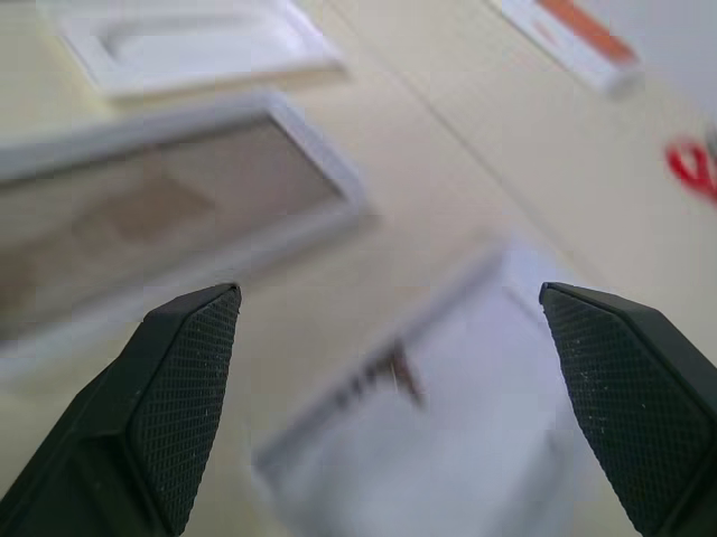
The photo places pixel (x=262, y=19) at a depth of 36.2 cm.
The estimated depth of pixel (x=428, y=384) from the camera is 20.4 cm.
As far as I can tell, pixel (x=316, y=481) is 16.7 cm from the camera.
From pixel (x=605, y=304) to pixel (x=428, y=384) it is 13.4 cm.
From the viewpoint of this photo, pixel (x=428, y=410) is 19.7 cm away.
